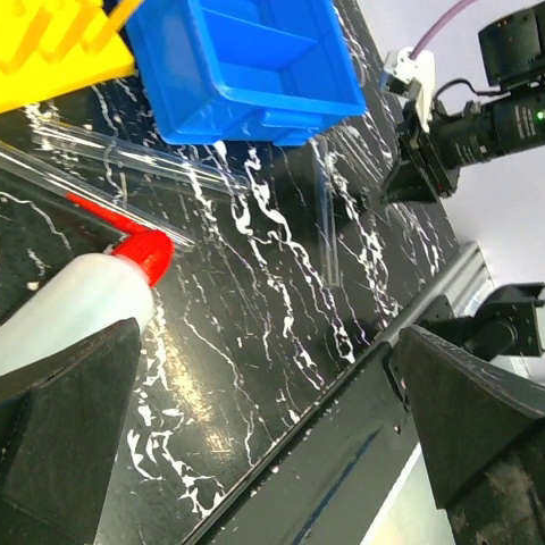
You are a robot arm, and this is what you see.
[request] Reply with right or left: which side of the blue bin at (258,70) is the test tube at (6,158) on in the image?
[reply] Left.
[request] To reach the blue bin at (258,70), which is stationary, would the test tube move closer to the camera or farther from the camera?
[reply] Farther.
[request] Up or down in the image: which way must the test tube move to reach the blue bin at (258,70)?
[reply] Up.
